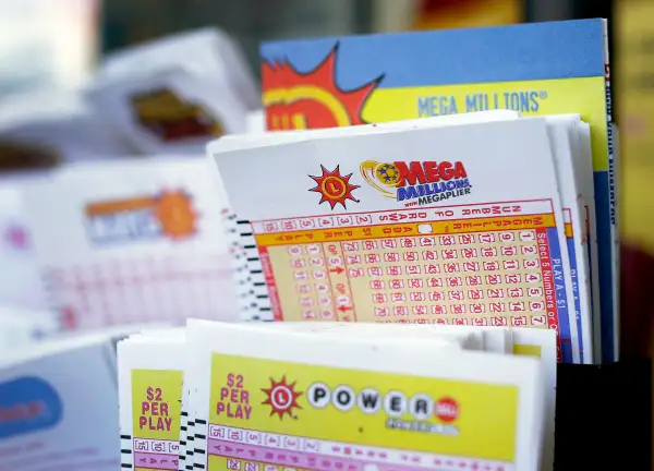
- distance from camera to the lottery play slip at x=407, y=226: 291 millimeters
